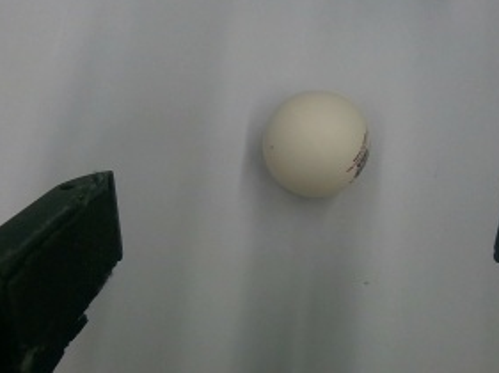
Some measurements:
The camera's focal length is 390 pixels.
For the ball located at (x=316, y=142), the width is 3.9 centimeters.
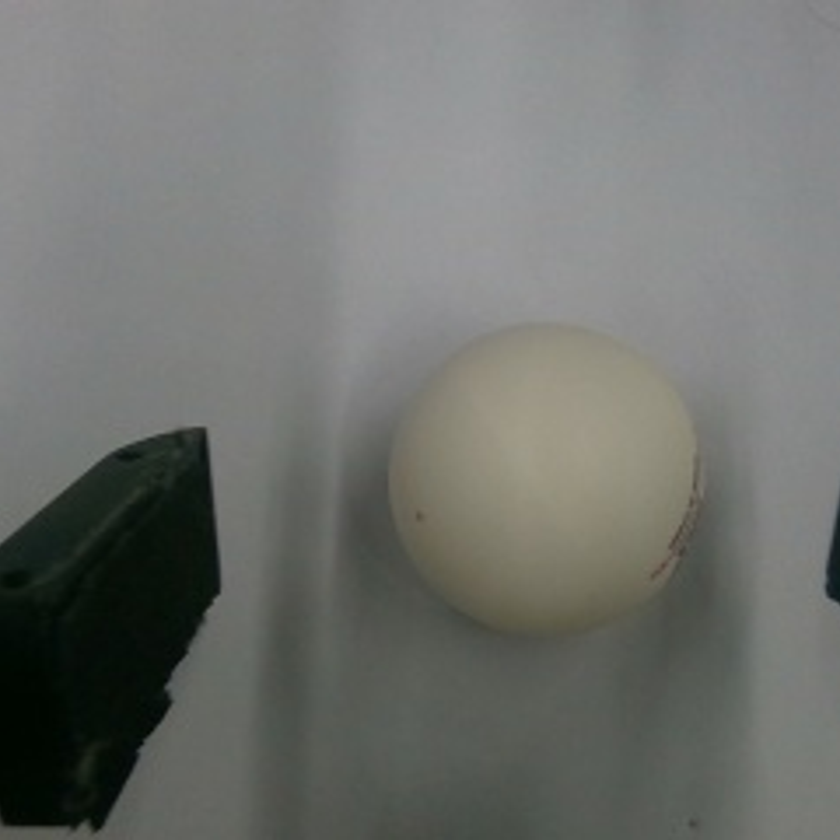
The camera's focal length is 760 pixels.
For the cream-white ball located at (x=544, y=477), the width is 3.7 centimeters.
